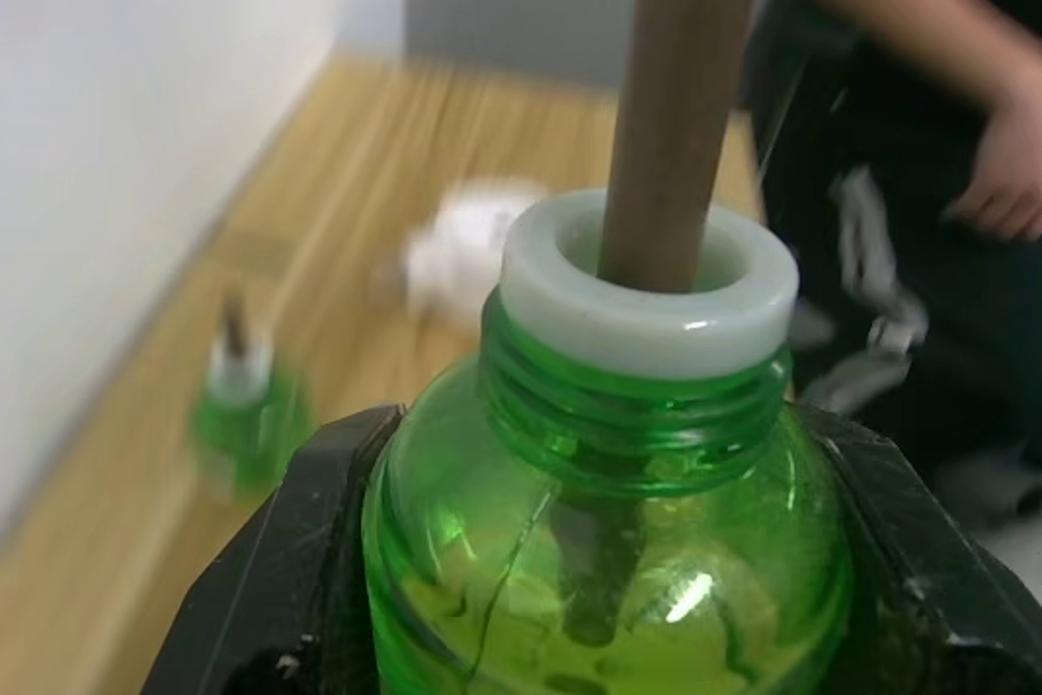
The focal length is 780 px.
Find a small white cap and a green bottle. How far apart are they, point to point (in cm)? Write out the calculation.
Small white cap: at (719, 328), depth: about 5.7 cm
Green bottle: at (662, 453), depth: about 6.0 cm
Gap in the image plane: about 1.0 cm
Depth gap = 6.0 - 5.7 = 0.3 cm
Straight-line distance = sqrt(gap in the image plane^2 + depth gap^2) = sqrt(1.0^2 + 0.3^2) = 1.0 cm
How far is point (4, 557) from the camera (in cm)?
26.8
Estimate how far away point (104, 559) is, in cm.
26.9
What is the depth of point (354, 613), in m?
0.07
